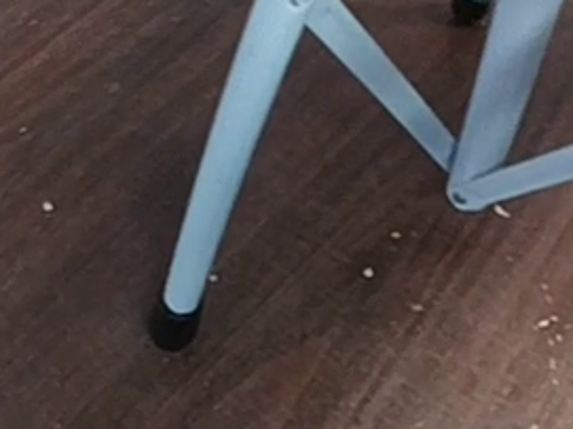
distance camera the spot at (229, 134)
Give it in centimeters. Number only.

22.1

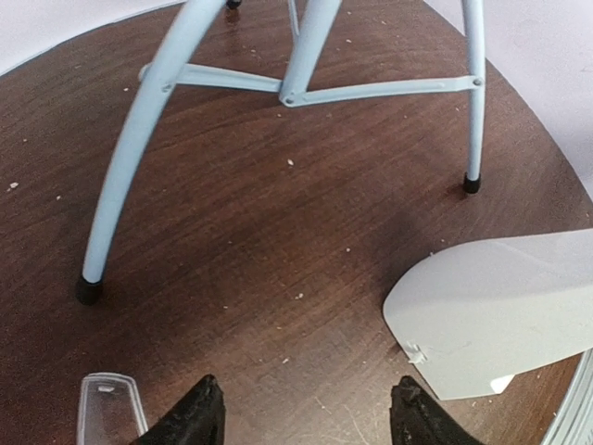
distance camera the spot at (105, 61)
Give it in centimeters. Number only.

25.3

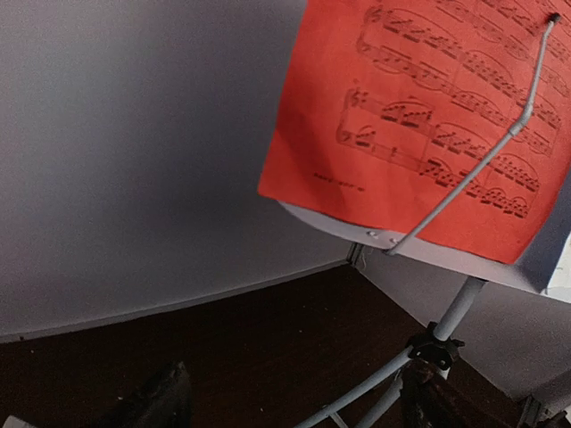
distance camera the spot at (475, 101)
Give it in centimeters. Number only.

13.3

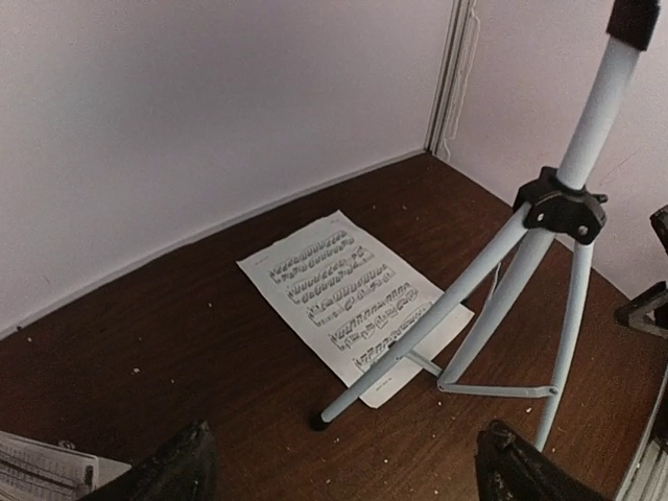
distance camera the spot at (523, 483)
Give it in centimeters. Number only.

6.4

